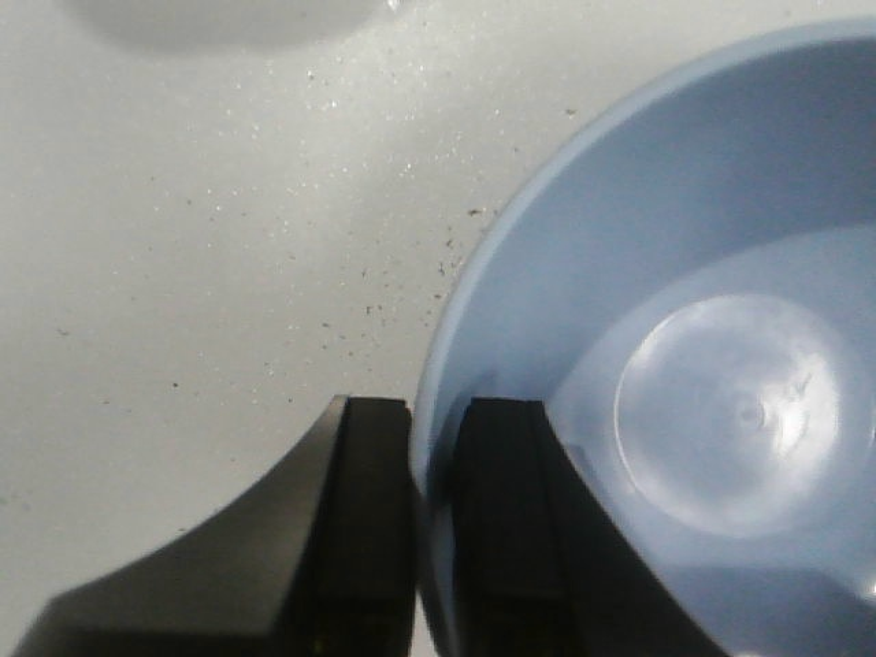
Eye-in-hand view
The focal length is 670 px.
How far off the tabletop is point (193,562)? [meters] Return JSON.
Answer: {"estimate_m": 0.094}
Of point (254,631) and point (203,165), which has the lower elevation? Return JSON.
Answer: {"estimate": "point (203,165)"}
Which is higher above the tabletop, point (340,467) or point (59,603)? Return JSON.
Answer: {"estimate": "point (59,603)"}
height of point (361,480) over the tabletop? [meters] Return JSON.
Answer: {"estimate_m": 0.070}
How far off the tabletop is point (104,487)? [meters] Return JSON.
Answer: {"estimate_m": 0.000}
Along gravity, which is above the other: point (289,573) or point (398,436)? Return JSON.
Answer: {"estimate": "point (289,573)"}
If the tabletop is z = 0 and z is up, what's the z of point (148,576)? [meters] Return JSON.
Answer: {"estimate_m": 0.097}
